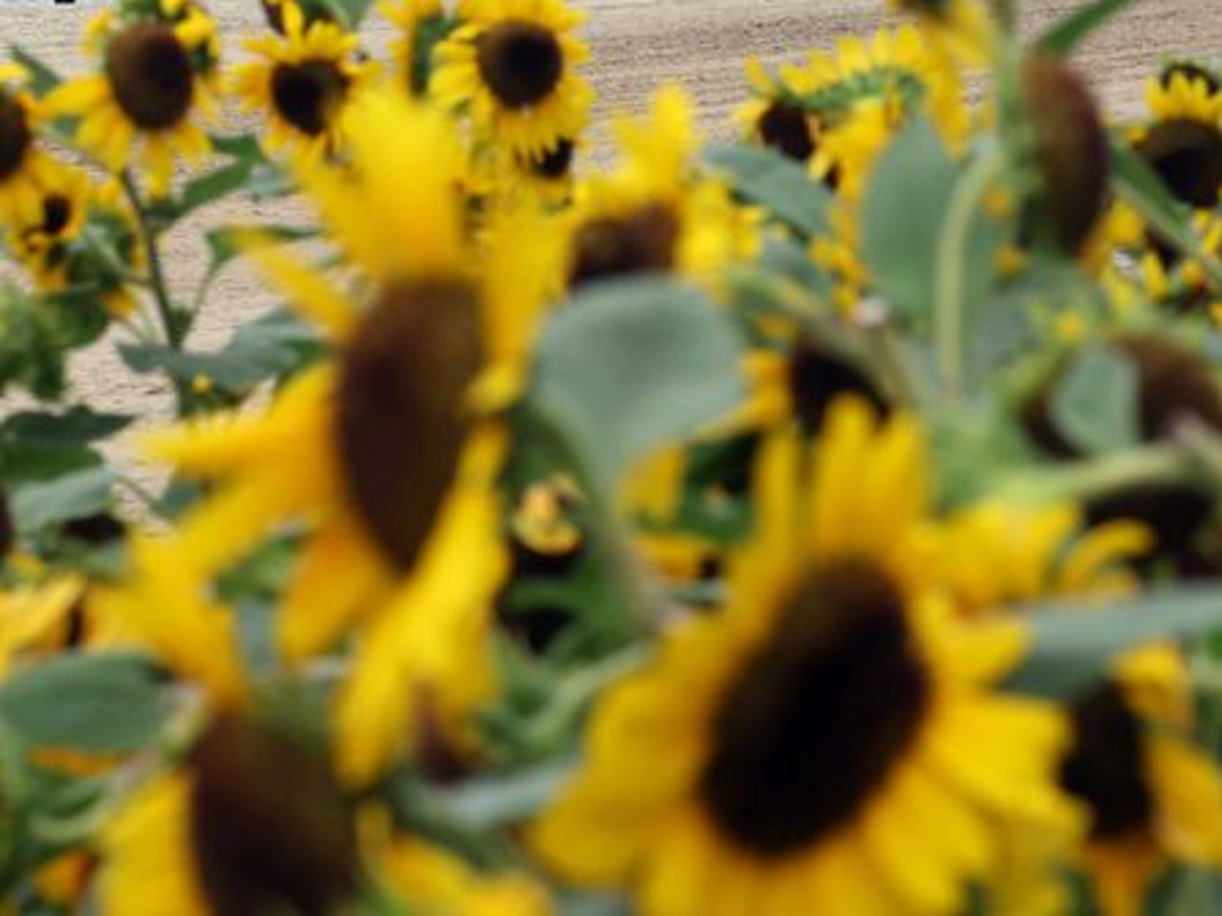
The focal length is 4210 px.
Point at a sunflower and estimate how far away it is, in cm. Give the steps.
Pixel: (386, 436)
Endpoints: (354, 775), (414, 108)
Apparent size = √((414 − 354)² + (775 − 108)²) = 670 px
Real size ≈ 18.7 cm
Depth = focal length × real size / apparent size = 4210 × 18.7 / 670 = 117.5 cm
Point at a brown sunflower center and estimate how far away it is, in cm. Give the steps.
Pixel: (816, 712)
Endpoints: (747, 851), (887, 575)
Apparent size = √((887 − 747)² + (851 − 575)²) = 309 px
Real size ≈ 8.5 cm
Depth = focal length × real size / apparent size = 4210 × 8.5 / 309 = 115.8 cm
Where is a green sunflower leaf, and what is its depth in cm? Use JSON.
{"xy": [1149, 622], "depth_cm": 118.4}
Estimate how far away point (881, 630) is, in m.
1.16
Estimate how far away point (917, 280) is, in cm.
142.0
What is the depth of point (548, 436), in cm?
118.1
